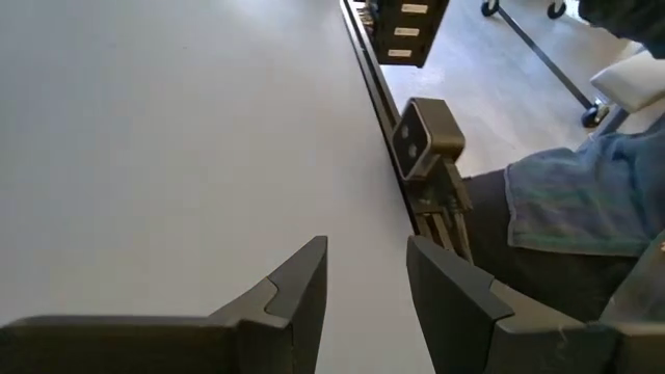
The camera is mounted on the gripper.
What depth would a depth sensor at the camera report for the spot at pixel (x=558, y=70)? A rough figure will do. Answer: approximately 1930 millimetres
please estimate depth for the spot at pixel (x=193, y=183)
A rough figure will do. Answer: approximately 222 millimetres
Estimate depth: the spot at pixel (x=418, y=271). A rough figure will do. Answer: approximately 94 millimetres
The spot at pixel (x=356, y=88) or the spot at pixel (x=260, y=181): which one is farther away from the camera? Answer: the spot at pixel (x=356, y=88)
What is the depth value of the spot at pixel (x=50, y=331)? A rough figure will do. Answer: approximately 35 millimetres
